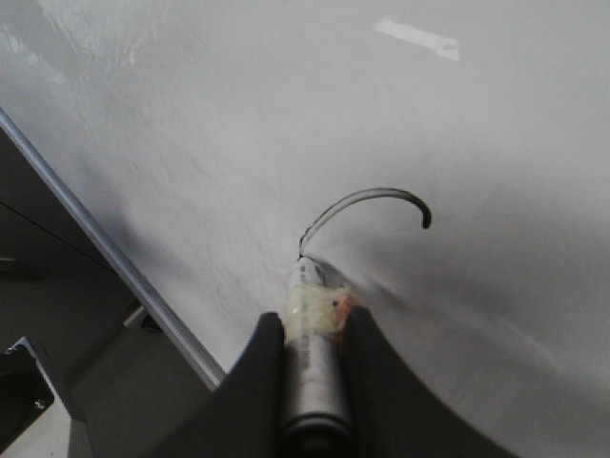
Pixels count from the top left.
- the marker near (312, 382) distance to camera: 0.084 metres
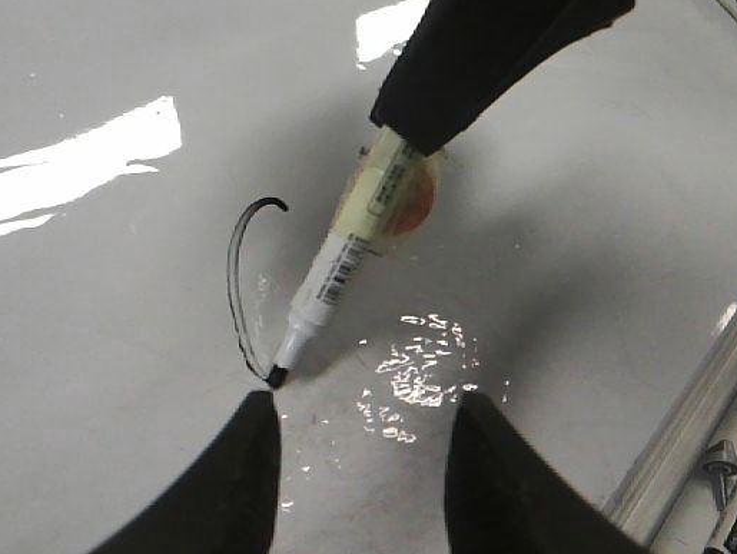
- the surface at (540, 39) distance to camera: 0.199 metres
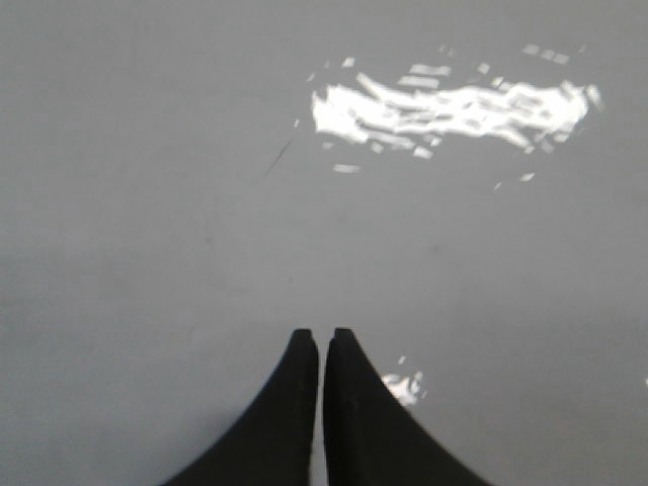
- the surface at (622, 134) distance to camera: 0.201 metres
